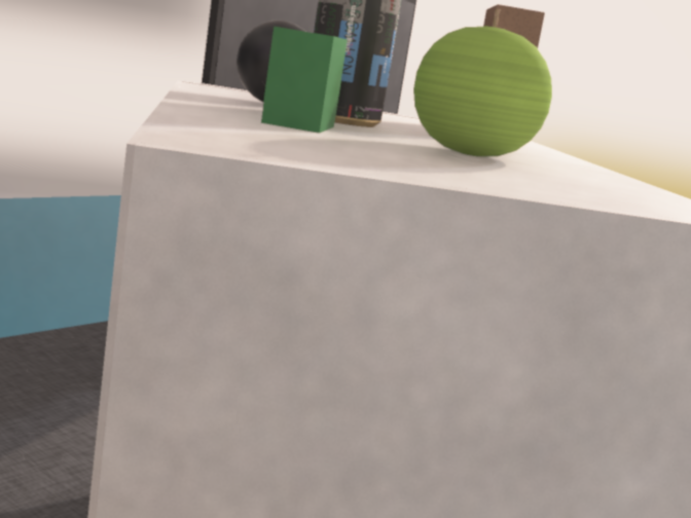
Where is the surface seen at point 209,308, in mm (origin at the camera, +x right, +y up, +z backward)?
(-53, -19, -350)

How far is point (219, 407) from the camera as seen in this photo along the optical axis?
1.183ft

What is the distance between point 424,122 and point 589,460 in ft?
0.685

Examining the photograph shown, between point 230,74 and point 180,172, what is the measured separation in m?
0.526

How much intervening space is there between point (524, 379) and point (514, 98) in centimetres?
16.7

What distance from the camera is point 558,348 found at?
1.228 feet

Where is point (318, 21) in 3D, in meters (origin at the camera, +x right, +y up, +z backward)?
(-0.017, 0.152, -0.575)

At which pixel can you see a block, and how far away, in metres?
[303, 80], 0.488 metres

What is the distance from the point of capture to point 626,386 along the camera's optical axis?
383mm

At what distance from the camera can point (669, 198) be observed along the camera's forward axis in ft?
1.498

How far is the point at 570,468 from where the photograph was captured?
389mm

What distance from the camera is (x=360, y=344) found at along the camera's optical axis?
362 mm

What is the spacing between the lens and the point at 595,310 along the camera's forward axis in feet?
1.221

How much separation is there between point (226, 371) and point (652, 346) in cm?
18.0

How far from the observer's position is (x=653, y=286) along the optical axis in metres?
0.373
